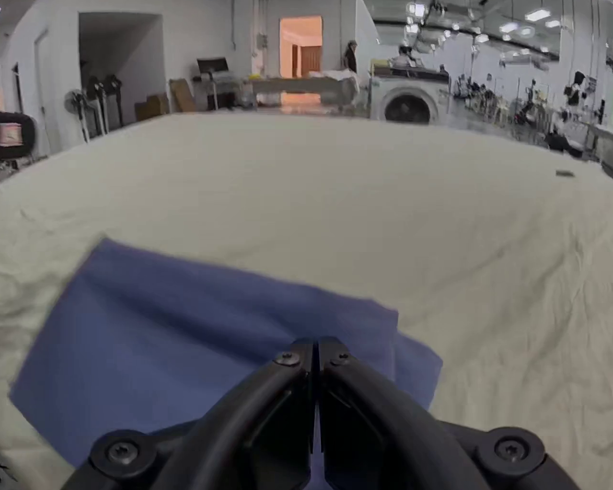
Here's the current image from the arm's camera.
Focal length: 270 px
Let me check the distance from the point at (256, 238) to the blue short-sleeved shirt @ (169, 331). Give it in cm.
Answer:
Close to 15.2 centimetres.
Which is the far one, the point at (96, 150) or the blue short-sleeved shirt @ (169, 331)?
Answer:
The more distant is the point at (96, 150).
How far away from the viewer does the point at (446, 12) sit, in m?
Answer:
About 4.819 metres from the camera.
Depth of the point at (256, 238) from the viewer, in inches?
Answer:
Approximately 10.9 inches.
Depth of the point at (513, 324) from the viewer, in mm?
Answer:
Approximately 166 millimetres.
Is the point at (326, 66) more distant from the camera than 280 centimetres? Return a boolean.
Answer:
True
